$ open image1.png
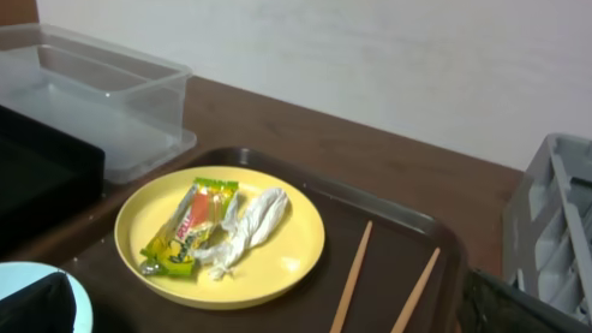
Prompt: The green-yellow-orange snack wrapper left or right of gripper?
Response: left

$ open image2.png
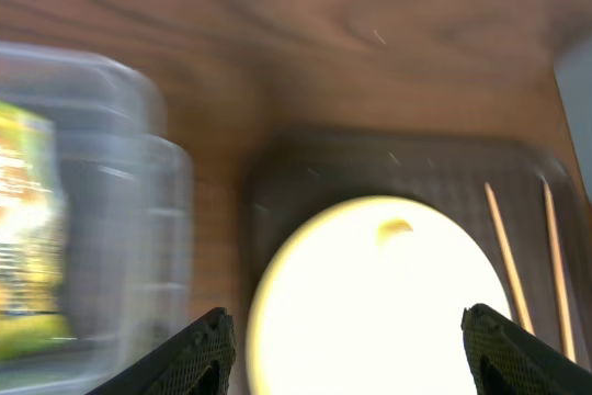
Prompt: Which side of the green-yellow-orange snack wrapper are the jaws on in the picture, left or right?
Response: right

